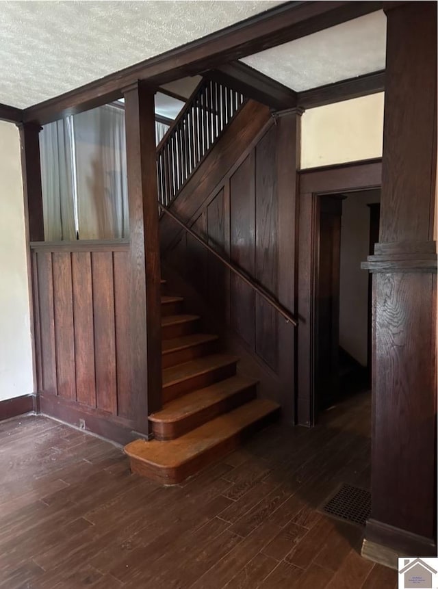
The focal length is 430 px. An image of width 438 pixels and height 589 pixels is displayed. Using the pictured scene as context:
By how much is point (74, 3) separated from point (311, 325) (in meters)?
2.69

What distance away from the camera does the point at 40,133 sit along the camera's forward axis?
408 centimetres

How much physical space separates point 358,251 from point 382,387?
3262mm

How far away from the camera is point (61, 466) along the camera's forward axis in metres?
2.99

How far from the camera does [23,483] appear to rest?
2.77 m

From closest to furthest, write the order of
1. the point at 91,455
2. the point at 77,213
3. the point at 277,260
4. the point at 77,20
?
the point at 77,20, the point at 91,455, the point at 277,260, the point at 77,213

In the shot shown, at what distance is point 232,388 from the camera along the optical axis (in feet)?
12.0

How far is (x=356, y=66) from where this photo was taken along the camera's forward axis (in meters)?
2.88

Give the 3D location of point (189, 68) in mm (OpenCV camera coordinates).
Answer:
(-175, -1366, 2584)

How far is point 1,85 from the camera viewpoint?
10.2 ft

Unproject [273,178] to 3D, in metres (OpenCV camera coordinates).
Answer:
(0.46, -0.99, 3.66)

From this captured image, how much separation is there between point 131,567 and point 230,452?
4.07 feet

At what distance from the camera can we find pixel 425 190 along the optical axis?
1879mm

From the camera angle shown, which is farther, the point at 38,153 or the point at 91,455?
the point at 38,153

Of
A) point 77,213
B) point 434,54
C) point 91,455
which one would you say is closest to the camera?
point 434,54

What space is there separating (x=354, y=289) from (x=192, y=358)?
2.33m

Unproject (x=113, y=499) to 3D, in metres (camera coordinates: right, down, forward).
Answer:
(-0.64, 1.24, 2.58)

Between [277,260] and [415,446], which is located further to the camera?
[277,260]

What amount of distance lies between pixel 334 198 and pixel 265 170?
704 millimetres

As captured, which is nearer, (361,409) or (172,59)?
(172,59)

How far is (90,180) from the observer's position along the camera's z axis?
15.2 ft

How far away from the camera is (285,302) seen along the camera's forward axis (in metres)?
3.66

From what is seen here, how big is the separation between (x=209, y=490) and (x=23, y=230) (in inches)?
109
